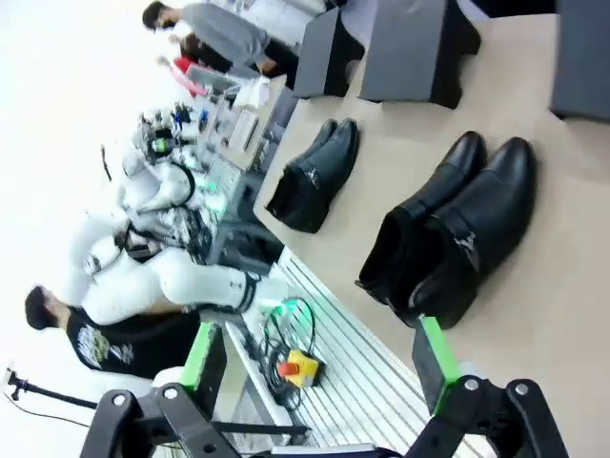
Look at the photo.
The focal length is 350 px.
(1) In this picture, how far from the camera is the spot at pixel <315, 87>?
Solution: ~86 centimetres.
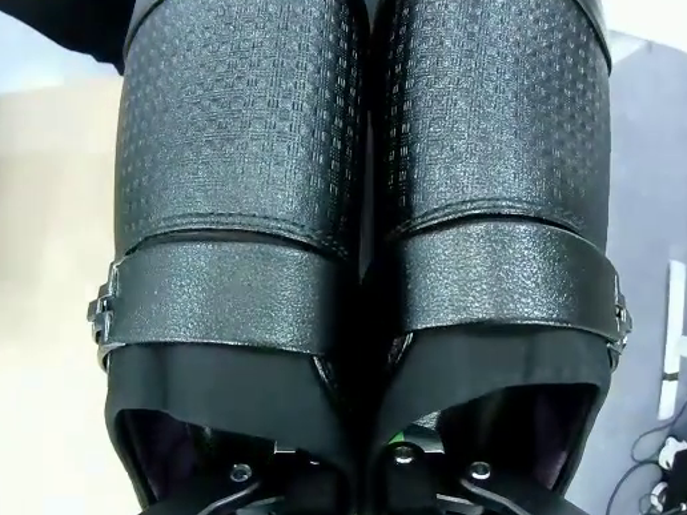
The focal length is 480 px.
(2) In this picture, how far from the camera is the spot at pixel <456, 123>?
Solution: ~11 centimetres.
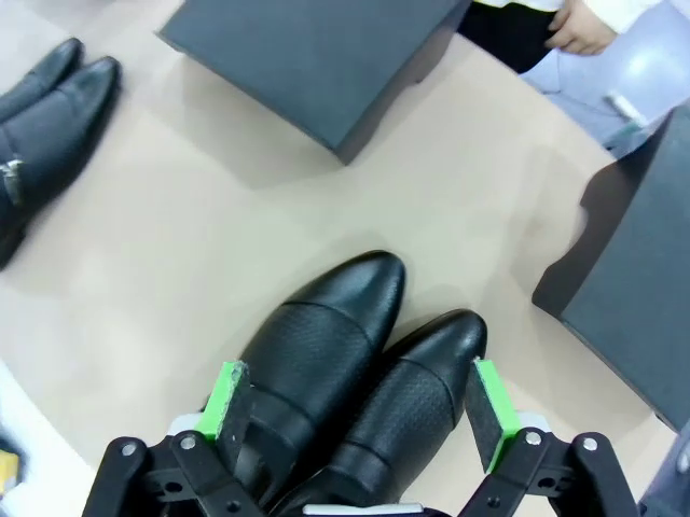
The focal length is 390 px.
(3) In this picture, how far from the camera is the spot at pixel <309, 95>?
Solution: ~27 centimetres.
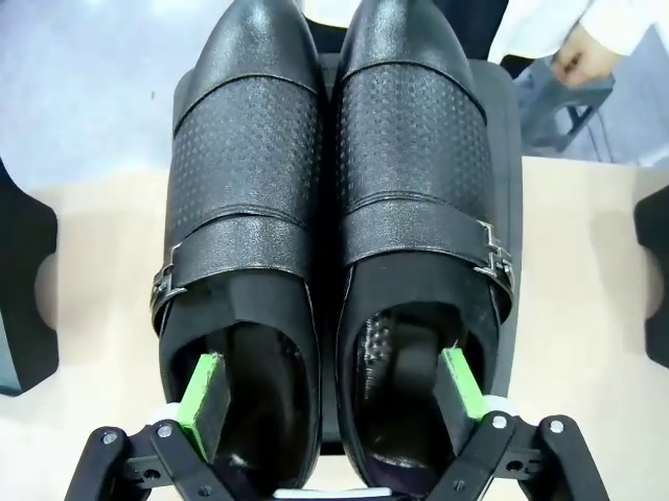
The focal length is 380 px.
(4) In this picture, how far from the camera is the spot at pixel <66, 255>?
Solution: ~31 centimetres.
